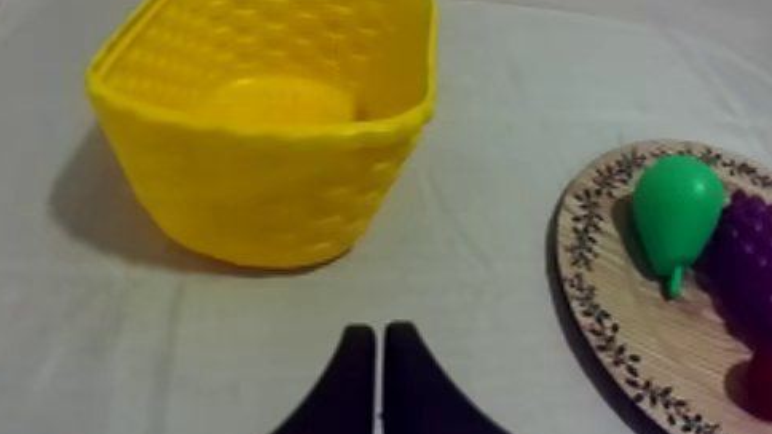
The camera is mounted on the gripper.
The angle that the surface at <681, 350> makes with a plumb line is 82 deg.
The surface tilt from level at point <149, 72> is 79 deg.
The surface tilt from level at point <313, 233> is 84 deg.
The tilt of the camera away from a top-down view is 45 deg.
